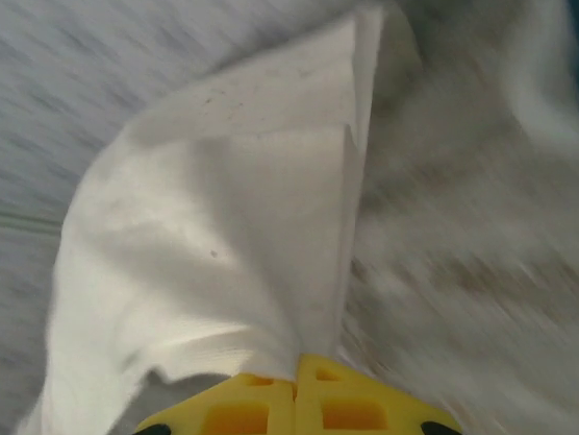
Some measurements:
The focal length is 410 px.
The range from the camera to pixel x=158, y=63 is 0.412 m.
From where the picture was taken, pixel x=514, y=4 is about 0.315 m away.
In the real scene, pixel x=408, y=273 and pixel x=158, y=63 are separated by 0.316 m, point to point.
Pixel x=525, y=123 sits 0.189 m from the camera.
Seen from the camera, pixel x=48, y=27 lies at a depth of 0.365 m.
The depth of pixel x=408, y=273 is 0.332 m.
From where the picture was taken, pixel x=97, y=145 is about 0.548 m away.
